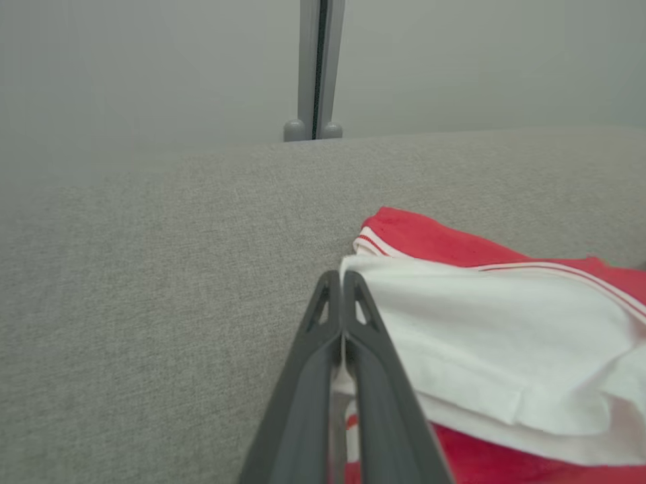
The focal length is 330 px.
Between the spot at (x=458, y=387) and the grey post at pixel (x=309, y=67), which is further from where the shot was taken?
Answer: The grey post at pixel (x=309, y=67) is the more distant one.
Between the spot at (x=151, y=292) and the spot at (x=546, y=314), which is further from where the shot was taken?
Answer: The spot at (x=151, y=292) is the more distant one.
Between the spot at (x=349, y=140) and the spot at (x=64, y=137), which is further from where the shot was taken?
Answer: The spot at (x=64, y=137) is the more distant one.
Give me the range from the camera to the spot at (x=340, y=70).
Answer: 56.5cm, roughly.
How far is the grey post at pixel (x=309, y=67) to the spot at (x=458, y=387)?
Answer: That's roughly 56.8cm.
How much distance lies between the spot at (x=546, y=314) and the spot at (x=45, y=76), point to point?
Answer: roughly 64.0cm
